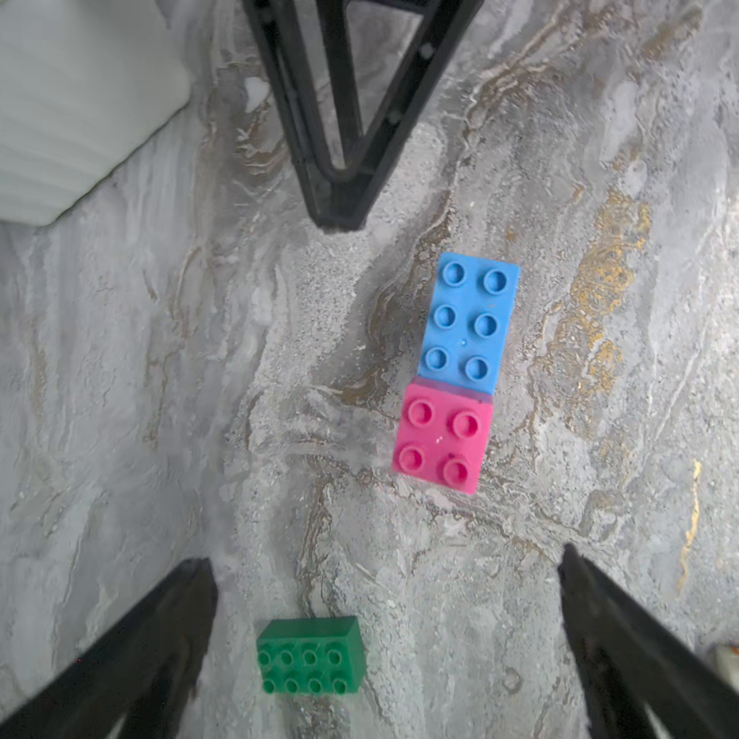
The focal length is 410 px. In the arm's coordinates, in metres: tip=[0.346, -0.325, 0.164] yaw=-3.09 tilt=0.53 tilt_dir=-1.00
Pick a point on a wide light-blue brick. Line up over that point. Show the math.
Wide light-blue brick: at (476, 283)
Spot straight below the gripper: (462, 438)
Error right in the picture ≈ 0.015 m
Error up in the picture ≈ 0.073 m
Picture right, in the arm's axes = (cos(yaw), sin(yaw)) = (cos(-3.09), sin(-3.09)) = (-0.999, -0.052)
Picture up, in the arm's axes = (-sin(yaw), cos(yaw)) = (0.052, -0.999)
Move = error right × picture right + error up × picture up = 0.015 × (-0.999, -0.052) + 0.073 × (0.052, -0.999) = (-0.011, -0.074) m
Goal = tip + move = (0.346, -0.325) + (-0.011, -0.074) = (0.335, -0.399) m
Distance to move = √((-0.011)² + (-0.074)²) = 0.075 m
Lined up already (within 0.02 m)? 0.075 ≥ 0.02, so no
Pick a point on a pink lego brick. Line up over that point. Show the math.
Pink lego brick: at (443, 429)
Spot straight below the gripper: (462, 438)
Error right in the picture ≈ 0.004 m
Error up in the picture ≈ 0.024 m
Picture right, in the arm's axes = (cos(yaw), sin(yaw)) = (cos(-3.09), sin(-3.09)) = (-0.999, -0.052)
Picture up, in the arm's axes = (-sin(yaw), cos(yaw)) = (0.052, -0.999)
Move = error right × picture right + error up × picture up = 0.004 × (-0.999, -0.052) + 0.024 × (0.052, -0.999) = (-0.003, -0.024) m
Goal = tip + move = (0.346, -0.325) + (-0.003, -0.024) = (0.343, -0.349) m
Distance to move = √((-0.003)² + (-0.024)²) = 0.024 m
Lined up already (within 0.02 m)? 0.024 ≥ 0.02, so no
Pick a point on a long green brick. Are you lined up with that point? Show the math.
Long green brick: at (308, 650)
Spot straight below the gripper: (462, 438)
Error right in the picture ≈ -0.090 m
Error up in the picture ≈ -0.122 m
Picture right, in the arm's axes = (cos(yaw), sin(yaw)) = (cos(-3.09), sin(-3.09)) = (-0.999, -0.052)
Picture up, in the arm's axes = (-sin(yaw), cos(yaw)) = (0.052, -0.999)
Move = error right × picture right + error up × picture up = -0.090 × (-0.999, -0.052) + (-0.122) × (0.052, -0.999) = (0.084, 0.127) m
Goal = tip + move = (0.346, -0.325) + (0.084, 0.127) = (0.430, -0.198) m
Distance to move = √(0.084² + 0.127²) = 0.152 m
Lined up (within 0.02 m)? 0.152 ≥ 0.02, so no
